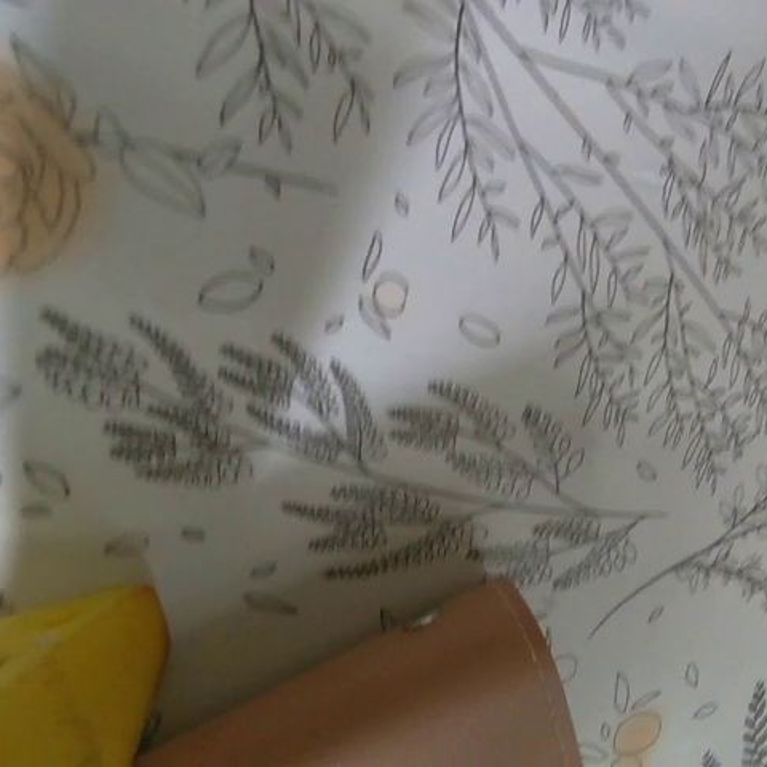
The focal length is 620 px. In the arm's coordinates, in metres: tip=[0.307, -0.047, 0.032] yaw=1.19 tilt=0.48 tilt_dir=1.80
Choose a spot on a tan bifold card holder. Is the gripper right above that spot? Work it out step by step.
Tan bifold card holder: at (454, 687)
Spot straight below the gripper: (431, 559)
Error right in the picture ≈ -0.003 m
Error up in the picture ≈ -0.013 m
Picture right, in the arm's axes = (cos(yaw), sin(yaw)) = (cos(1.19), sin(1.19)) = (0.372, 0.928)
Picture up, in the arm's axes = (-sin(yaw), cos(yaw)) = (-0.928, 0.372)
Move = error right × picture right + error up × picture up = -0.003 × (0.372, 0.928) + (-0.013) × (-0.928, 0.372) = (0.011, -0.008) m
New position = tip + move = (0.307, -0.047) + (0.011, -0.008) = (0.318, -0.055) m
Length of the move = √(0.011² + (-0.008)²) = 0.014 m
Lined up (within 0.02 m)? 0.014 < 0.02, so yes
